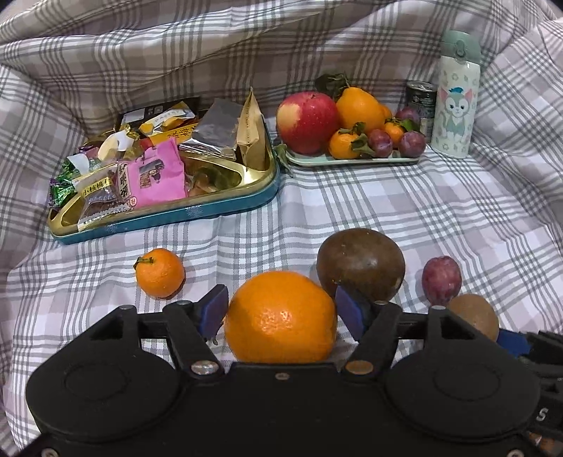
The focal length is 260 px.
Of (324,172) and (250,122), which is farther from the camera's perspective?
(324,172)

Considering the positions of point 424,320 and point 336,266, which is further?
point 336,266

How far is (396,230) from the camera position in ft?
0.81

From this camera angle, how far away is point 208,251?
234mm

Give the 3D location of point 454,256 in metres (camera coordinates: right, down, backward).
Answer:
(0.170, 0.027, -0.221)

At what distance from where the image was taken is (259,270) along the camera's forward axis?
22.3 centimetres

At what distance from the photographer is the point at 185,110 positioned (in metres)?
0.33

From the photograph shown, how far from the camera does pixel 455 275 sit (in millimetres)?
177

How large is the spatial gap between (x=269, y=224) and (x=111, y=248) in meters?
0.17

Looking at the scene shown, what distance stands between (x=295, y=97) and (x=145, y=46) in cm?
19.8

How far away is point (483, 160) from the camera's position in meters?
0.31

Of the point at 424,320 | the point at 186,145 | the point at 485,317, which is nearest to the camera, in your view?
the point at 424,320

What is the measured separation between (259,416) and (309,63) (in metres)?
0.39

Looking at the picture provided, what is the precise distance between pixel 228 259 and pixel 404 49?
376 millimetres

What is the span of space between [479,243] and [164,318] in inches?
11.64

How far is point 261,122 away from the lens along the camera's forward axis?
0.29 meters

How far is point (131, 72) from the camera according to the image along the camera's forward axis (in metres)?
0.26

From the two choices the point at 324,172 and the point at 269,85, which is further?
the point at 269,85

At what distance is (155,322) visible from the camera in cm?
8.7

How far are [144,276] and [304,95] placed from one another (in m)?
0.26

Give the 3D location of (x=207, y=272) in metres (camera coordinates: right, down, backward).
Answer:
(-0.067, 0.038, -0.220)

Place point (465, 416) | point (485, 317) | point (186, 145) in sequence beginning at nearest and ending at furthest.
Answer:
point (465, 416) < point (485, 317) < point (186, 145)

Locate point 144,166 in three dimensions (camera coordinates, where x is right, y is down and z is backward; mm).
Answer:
(-150, -68, -249)
